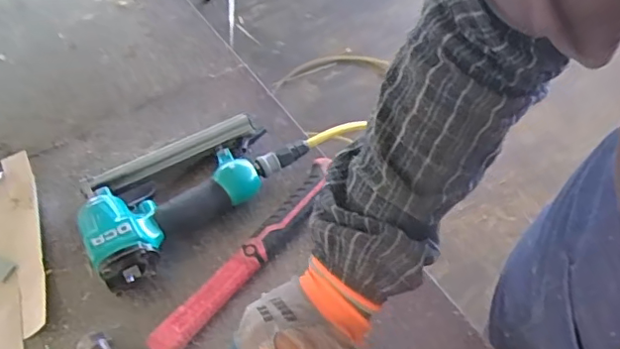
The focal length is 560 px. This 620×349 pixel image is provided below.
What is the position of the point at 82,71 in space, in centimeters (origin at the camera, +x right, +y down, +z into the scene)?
(-33.2, -15.0, 81.4)

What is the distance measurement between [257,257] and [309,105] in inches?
45.43

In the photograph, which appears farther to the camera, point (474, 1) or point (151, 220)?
point (151, 220)

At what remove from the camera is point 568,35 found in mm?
341

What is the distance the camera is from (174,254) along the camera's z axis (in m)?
0.599

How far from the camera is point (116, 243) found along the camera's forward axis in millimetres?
549

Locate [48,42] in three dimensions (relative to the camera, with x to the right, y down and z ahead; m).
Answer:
(-0.406, -0.205, 0.862)

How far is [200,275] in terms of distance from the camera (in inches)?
23.20

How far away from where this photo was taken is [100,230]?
567 millimetres

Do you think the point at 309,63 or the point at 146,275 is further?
the point at 309,63

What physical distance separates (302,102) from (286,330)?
1347 mm

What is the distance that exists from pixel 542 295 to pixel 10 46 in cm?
83.4

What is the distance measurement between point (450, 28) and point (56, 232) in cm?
49.5

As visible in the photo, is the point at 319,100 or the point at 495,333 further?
the point at 319,100

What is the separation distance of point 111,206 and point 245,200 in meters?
0.143

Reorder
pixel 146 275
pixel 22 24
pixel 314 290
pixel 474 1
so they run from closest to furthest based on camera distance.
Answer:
pixel 474 1 → pixel 314 290 → pixel 146 275 → pixel 22 24

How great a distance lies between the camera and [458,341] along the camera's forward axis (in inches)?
20.91

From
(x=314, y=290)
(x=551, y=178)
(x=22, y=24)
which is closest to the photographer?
(x=314, y=290)

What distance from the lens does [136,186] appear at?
0.649 m

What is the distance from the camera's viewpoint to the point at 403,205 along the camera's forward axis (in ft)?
1.350

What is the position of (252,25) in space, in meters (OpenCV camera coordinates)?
(-0.222, -0.571, 2.133)

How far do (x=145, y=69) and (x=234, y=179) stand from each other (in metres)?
0.300

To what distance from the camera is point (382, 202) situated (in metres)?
0.420
